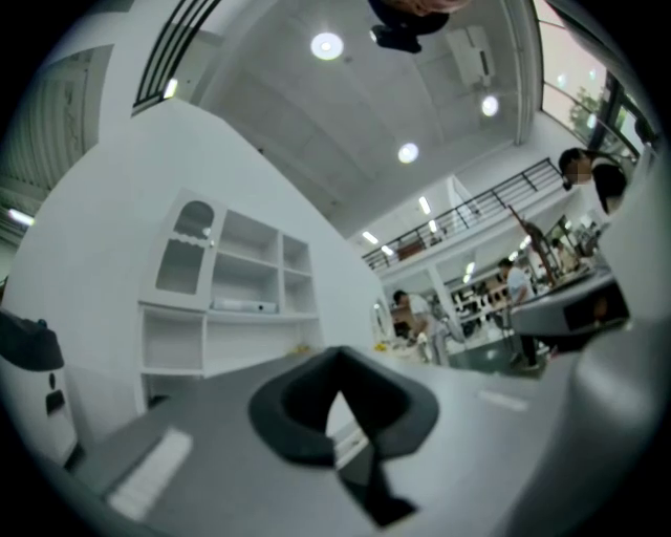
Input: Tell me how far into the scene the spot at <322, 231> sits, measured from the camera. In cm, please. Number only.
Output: 211.6
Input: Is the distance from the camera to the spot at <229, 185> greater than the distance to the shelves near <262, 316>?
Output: Yes.
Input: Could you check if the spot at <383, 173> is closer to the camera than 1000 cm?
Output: Yes.
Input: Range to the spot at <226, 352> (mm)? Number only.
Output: 705
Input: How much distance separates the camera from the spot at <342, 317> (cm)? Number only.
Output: 165.3
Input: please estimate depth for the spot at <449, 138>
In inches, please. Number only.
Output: 152.6
